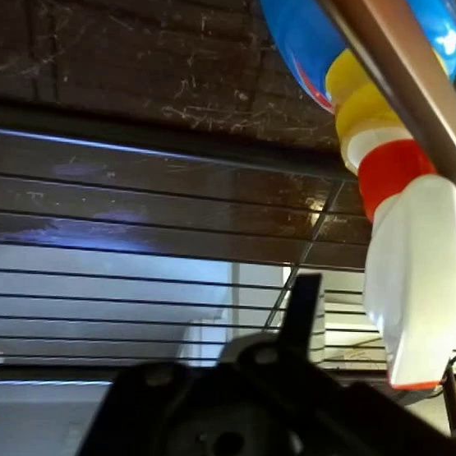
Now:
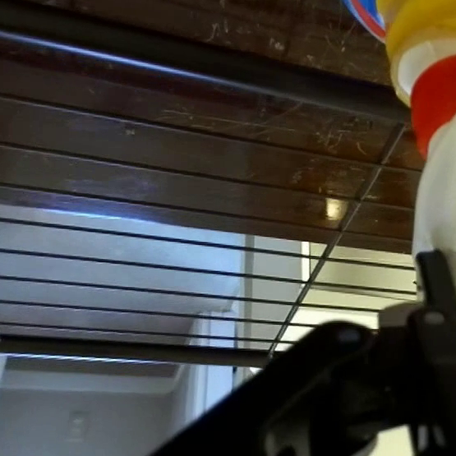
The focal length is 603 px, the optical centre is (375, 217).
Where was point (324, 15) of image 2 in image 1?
[282, 69]
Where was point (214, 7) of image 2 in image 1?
[182, 65]
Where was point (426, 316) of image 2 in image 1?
on the gripper
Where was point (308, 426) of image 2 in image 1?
on the gripper
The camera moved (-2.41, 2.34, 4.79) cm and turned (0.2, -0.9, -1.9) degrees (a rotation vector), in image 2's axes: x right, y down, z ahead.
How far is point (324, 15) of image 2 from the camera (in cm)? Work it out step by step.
Match in image 1: (282, 69)
Lens distortion: small
Without the rotation = (282, 69) rotated by (-0.2, 0.9, 1.9) degrees = (297, 69)
Shift in y = 69 - 15 = 54 px
Pixels from centre = 69 - 217 = -148 px
Depth = (focal length * move down - pixels from centre * move ahead) / shift = (603 * 2.34 - (-148) * 4.79) / 54 = (1411.02 - (-708.92)) / 54 = 2119.94 / 54 = 39.3 cm
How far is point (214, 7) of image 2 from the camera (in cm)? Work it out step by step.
Match in image 1: (182, 65)
Lens distortion: small
Without the rotation = (182, 65) rotated by (-0.2, 0.9, 1.9) degrees = (198, 62)
Shift in y = 62 - 7 = 55 px
Pixels from centre = 62 - 217 = -155 px
Depth = (focal length * move down - pixels from centre * move ahead) / shift = (603 * 2.34 - (-155) * 4.79) / 55 = (1411.02 - (-742.45)) / 55 = 2153.47 / 55 = 39.2 cm
